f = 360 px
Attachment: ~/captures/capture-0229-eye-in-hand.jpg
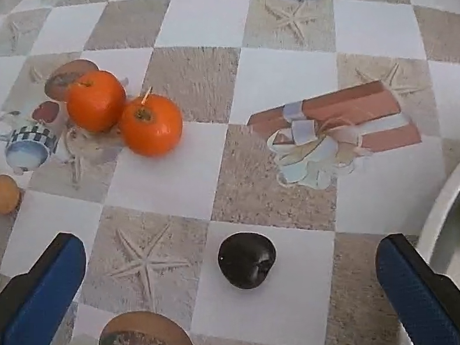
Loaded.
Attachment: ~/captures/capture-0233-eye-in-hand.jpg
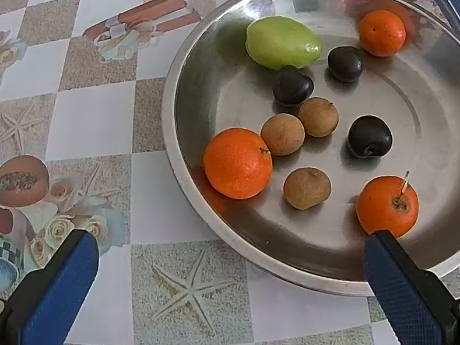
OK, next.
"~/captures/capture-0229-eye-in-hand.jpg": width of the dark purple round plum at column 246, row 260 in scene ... 1.0 inches.
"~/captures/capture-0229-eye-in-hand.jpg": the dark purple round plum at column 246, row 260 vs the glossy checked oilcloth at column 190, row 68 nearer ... The dark purple round plum.
